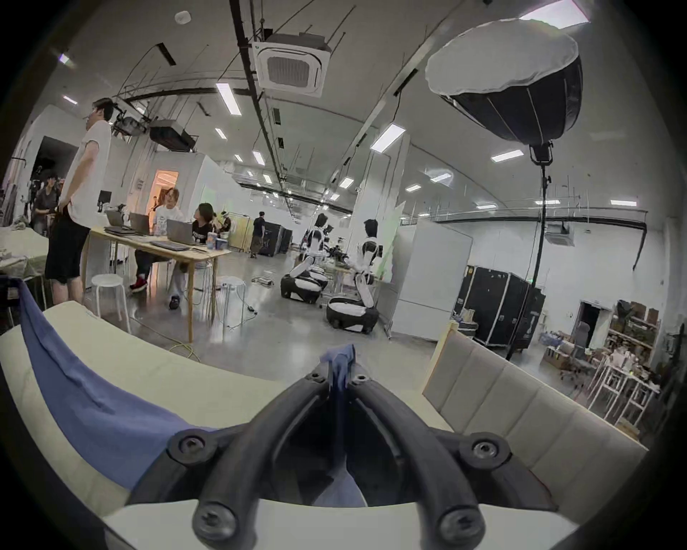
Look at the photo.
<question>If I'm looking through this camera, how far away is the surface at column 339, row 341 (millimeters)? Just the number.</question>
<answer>2310</answer>
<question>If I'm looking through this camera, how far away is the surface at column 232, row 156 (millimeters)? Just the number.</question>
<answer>6455</answer>
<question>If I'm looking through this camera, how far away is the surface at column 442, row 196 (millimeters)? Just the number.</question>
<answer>6983</answer>
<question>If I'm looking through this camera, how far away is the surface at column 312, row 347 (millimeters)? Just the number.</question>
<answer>2009</answer>
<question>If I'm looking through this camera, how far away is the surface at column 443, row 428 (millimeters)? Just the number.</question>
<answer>591</answer>
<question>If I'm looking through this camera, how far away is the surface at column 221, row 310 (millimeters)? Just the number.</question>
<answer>2119</answer>
